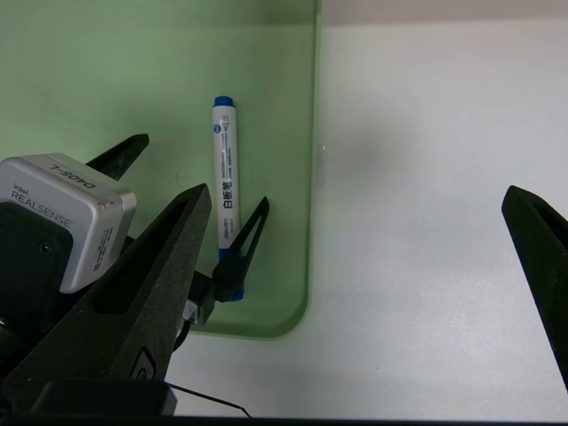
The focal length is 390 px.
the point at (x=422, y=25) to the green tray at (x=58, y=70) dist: 28 cm
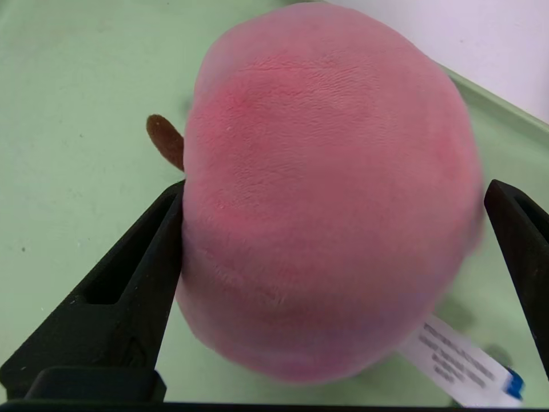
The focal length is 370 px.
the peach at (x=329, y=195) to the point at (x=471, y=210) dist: 5 cm
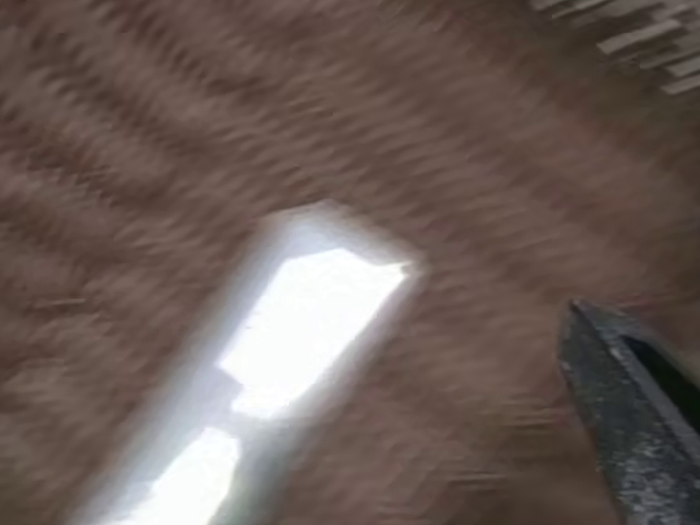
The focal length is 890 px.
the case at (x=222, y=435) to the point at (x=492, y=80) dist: 13 cm
